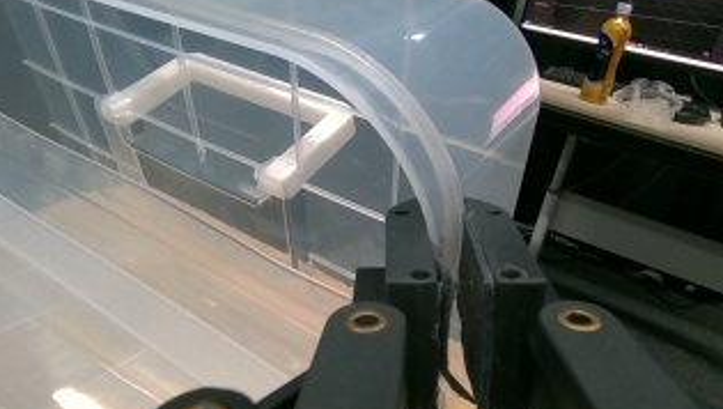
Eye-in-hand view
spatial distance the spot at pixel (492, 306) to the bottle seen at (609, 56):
1188 mm.
